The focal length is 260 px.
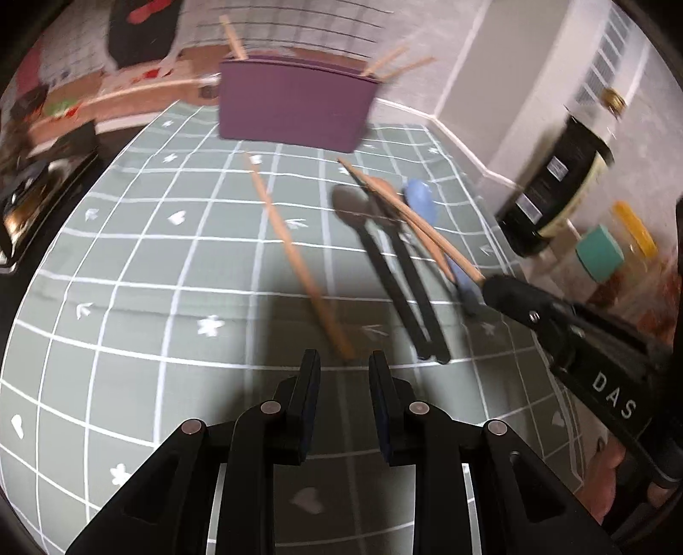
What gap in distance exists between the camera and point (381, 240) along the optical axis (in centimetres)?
21.4

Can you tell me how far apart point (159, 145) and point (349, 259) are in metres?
0.275

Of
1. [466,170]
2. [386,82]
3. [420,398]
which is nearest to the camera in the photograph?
[420,398]

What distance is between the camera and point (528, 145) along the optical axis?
239 mm

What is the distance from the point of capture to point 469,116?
29.9cm

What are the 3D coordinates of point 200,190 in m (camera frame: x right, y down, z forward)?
(-0.127, -0.088, 0.199)

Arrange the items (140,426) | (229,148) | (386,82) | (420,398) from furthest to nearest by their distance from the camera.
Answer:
(386,82), (229,148), (420,398), (140,426)

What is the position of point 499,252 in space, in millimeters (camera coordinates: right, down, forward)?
(170, -39, 246)

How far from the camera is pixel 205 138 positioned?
0.254 metres

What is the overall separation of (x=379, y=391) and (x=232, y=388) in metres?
0.077

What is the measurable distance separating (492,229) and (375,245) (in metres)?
0.158

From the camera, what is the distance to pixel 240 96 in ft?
0.718

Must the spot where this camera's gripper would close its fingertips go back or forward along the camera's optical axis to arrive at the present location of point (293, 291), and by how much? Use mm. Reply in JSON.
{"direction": "forward", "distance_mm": 33}

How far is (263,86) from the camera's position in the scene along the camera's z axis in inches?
8.41

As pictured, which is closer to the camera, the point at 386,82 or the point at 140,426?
the point at 140,426

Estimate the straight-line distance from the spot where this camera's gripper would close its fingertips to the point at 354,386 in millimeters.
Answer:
22

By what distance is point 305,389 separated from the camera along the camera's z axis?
9.0 centimetres

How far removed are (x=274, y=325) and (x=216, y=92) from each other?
1.326 feet

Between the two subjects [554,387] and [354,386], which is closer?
[354,386]

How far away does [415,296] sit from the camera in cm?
18.7

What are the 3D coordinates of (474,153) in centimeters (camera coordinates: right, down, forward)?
(18.6, -18.9, 30.0)

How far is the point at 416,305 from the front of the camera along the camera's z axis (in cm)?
18.2

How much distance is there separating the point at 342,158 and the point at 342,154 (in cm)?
1.2

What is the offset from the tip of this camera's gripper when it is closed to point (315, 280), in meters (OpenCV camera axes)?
(-0.018, -0.040, 0.043)

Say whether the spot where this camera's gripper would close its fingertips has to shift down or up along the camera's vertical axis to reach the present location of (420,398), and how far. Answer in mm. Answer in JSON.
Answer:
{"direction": "down", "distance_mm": 31}

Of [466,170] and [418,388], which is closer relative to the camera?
[418,388]

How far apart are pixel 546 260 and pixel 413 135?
11.38 inches
